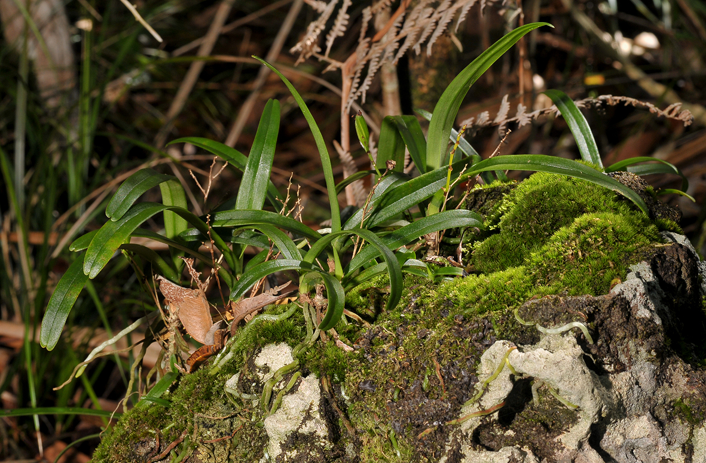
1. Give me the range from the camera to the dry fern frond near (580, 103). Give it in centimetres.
I'd say 39.8 centimetres.
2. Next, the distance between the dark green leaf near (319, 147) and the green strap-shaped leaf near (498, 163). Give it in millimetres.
Somewhere around 94 millimetres.
